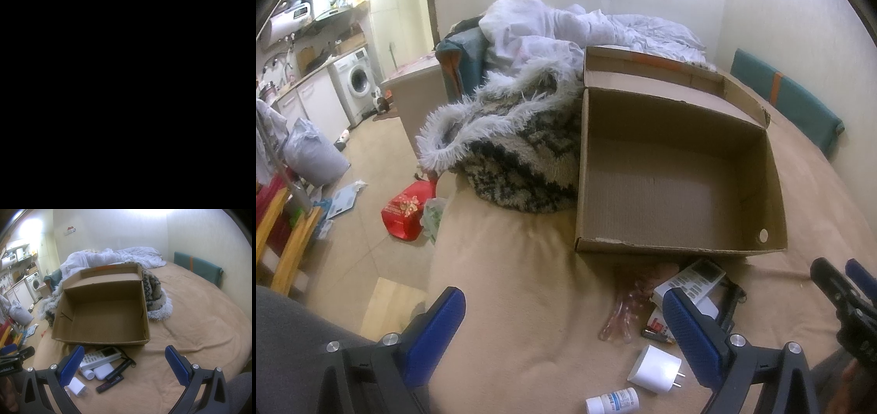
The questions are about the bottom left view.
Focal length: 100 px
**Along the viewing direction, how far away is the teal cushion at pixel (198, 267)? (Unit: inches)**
The teal cushion at pixel (198, 267) sits about 31.1 inches away.

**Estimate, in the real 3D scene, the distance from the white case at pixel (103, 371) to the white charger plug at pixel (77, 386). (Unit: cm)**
approx 8.8 centimeters

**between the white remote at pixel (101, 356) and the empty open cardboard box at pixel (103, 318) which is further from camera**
That's the empty open cardboard box.

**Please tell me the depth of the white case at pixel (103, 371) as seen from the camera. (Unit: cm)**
Approximately 22.7 centimeters.

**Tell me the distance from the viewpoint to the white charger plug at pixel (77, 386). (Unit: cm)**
Depth: 17.8 centimeters.

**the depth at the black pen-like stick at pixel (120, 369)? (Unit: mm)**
About 230 millimeters.

